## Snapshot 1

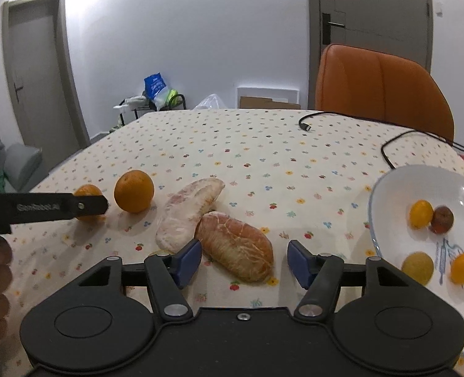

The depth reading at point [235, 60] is 148 centimetres.
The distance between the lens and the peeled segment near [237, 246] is 16 centimetres.
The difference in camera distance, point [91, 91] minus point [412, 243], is 198 centimetres.
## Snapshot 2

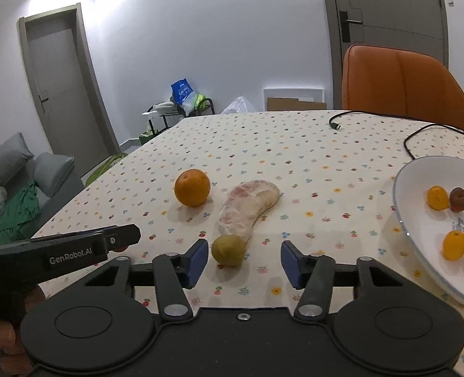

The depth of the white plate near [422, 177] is 18 centimetres.
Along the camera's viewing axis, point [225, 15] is 138 centimetres out.
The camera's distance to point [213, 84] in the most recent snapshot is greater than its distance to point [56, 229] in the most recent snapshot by 150 centimetres.
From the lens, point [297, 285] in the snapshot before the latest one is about 14 centimetres away.
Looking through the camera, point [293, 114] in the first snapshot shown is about 41 centimetres away.
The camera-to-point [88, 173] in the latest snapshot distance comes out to 237 centimetres.
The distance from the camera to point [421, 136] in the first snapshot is 32 centimetres.
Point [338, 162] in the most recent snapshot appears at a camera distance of 28 centimetres.
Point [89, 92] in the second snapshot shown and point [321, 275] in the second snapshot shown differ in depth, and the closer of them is point [321, 275] in the second snapshot shown.
